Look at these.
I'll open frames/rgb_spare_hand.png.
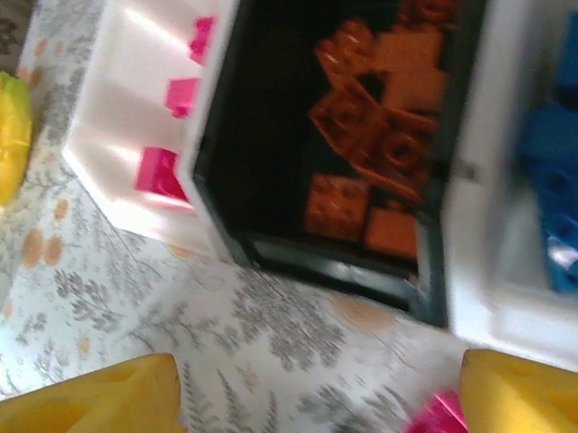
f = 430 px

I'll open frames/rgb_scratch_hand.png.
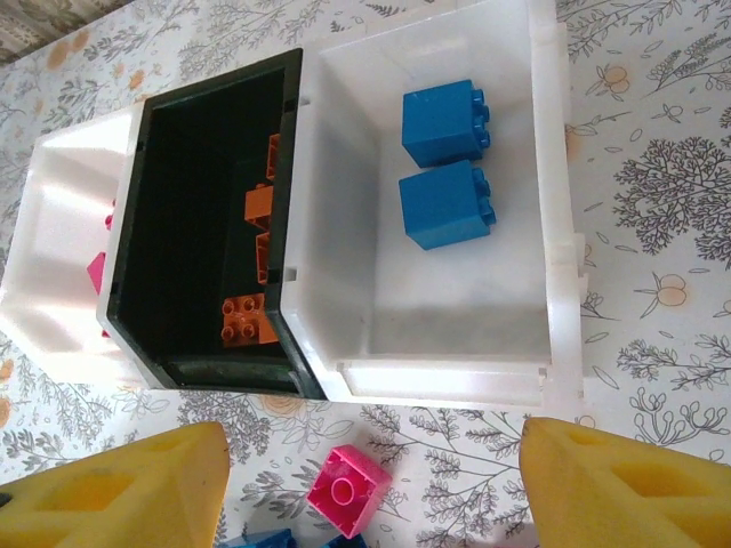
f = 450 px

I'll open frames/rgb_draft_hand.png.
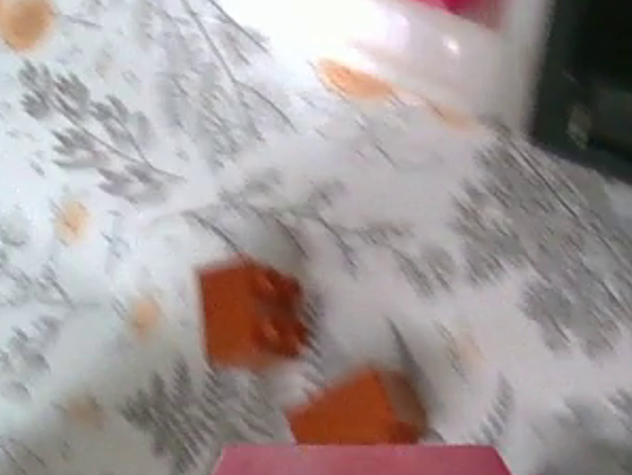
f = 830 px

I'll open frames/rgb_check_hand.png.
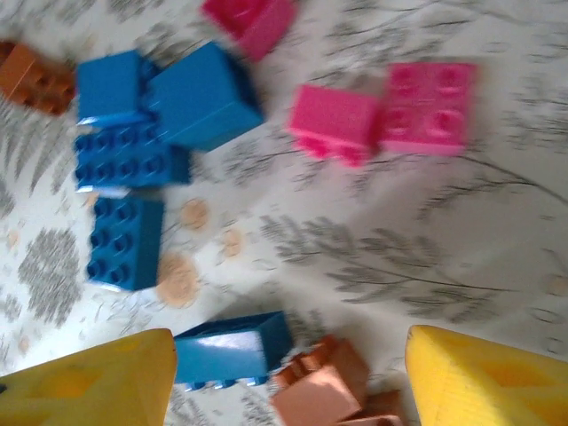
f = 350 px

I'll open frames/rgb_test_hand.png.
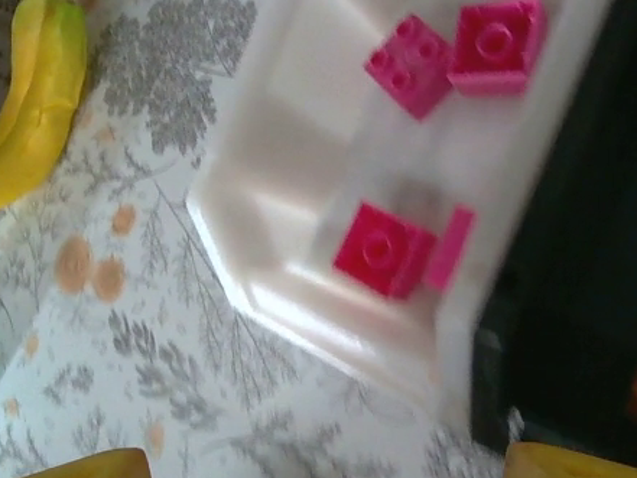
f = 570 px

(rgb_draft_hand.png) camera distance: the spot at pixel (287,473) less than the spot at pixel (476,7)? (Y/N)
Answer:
Y
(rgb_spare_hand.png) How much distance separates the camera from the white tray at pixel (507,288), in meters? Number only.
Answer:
0.150
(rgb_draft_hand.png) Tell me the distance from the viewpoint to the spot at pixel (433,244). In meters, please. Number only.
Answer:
0.272
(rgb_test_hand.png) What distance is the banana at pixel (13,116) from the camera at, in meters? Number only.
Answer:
0.394
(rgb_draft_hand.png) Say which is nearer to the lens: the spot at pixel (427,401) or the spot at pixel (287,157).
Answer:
spot at pixel (427,401)
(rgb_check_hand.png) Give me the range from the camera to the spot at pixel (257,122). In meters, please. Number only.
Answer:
0.171
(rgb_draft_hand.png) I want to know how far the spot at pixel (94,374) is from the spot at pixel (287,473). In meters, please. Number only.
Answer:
0.256
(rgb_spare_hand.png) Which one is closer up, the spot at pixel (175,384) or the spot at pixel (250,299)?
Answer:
spot at pixel (175,384)
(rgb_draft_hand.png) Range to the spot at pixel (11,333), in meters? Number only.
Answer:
0.343
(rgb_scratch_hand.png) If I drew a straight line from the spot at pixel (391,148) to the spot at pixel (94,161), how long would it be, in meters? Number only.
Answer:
0.235
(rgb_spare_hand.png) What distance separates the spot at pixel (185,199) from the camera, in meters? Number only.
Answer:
0.289
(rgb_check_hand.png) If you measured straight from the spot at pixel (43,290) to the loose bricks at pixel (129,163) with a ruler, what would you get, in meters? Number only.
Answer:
0.121
